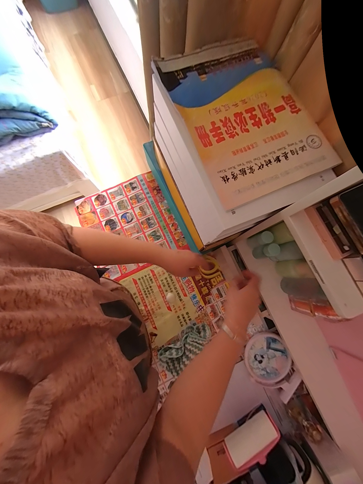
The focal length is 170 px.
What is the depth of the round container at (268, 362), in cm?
44.7
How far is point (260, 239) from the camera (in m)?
0.39
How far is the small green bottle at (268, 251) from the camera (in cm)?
39.9
